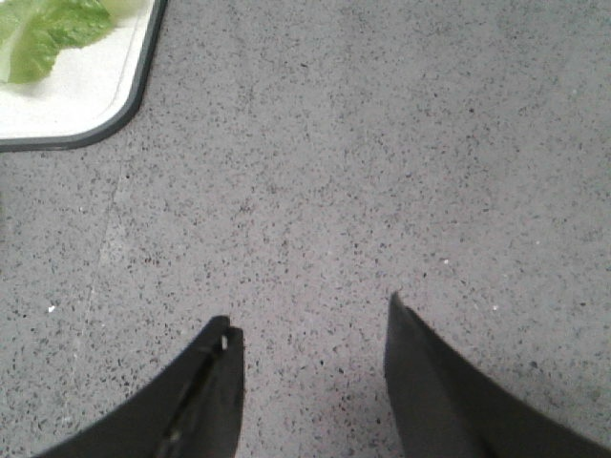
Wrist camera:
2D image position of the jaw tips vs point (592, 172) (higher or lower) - lower
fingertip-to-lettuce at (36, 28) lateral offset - left 20.8 centimetres
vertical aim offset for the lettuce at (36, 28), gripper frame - up 8.0 centimetres
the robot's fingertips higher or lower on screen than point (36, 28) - lower
